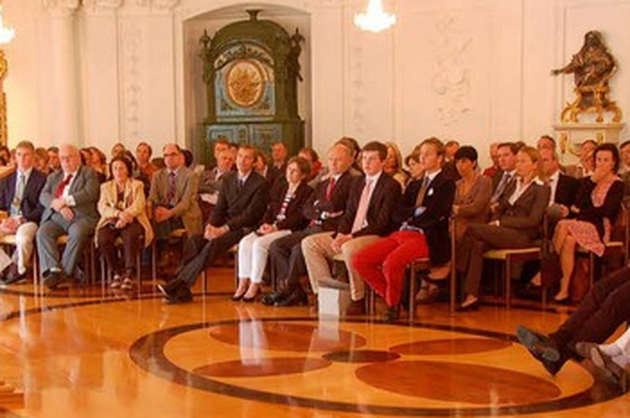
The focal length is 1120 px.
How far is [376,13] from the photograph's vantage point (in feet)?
36.7

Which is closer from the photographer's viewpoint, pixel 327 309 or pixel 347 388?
pixel 347 388

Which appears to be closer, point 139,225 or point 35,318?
point 35,318

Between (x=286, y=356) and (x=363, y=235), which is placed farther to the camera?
(x=363, y=235)

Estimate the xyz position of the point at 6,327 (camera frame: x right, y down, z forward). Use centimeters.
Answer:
(-215, 82, 777)

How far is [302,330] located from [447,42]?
616cm

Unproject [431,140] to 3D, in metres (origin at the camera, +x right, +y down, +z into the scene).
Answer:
(0.88, -0.51, 8.50)

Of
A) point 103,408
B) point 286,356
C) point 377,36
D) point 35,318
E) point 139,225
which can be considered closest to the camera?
point 103,408

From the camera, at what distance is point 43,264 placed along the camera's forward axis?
10.1 m

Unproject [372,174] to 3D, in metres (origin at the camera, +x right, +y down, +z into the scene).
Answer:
(0.43, -0.25, 8.41)

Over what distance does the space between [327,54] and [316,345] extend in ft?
24.5

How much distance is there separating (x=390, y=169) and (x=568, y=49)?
2.98 metres

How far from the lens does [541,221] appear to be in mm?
8720

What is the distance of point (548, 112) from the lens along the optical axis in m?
12.0

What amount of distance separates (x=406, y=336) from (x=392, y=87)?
6.52 m

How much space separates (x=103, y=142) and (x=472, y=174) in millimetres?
7058

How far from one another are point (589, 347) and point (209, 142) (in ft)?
30.8

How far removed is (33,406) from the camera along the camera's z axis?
532 cm

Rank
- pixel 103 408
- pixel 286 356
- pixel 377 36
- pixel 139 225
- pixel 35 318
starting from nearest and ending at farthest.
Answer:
pixel 103 408 < pixel 286 356 < pixel 35 318 < pixel 139 225 < pixel 377 36

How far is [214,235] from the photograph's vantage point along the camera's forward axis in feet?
30.8

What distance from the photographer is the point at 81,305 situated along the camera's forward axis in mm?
8838

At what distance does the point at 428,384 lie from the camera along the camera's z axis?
5791 millimetres

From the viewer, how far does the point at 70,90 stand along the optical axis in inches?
575
